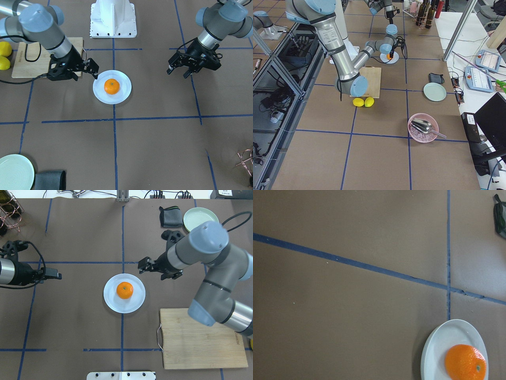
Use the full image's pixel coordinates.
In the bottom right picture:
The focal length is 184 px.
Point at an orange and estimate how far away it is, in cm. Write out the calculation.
Location: (465, 362)
Edges: (444, 362), (485, 362)
Size in the image = 485 - 444 = 41 px
True size ≈ 7.7 cm
Depth = focal length * true size / size in the image = 184 * 7.7 / 41 = 34.6 cm
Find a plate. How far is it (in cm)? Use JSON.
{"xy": [434, 356], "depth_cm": 35.7}
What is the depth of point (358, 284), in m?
0.305
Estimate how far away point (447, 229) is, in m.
0.439
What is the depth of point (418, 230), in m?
0.392
